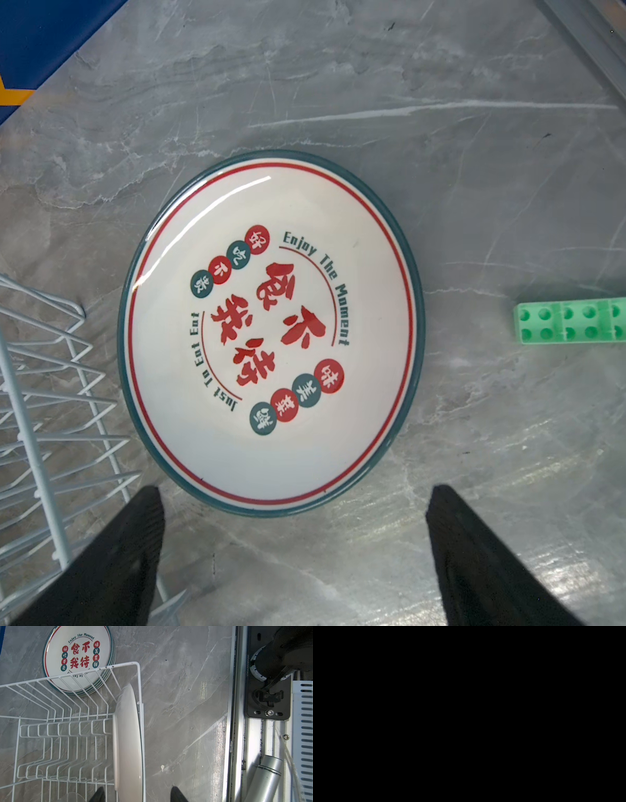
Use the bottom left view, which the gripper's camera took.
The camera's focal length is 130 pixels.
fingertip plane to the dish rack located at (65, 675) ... 20.3 cm
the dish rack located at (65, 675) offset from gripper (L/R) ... left by 13.8 cm
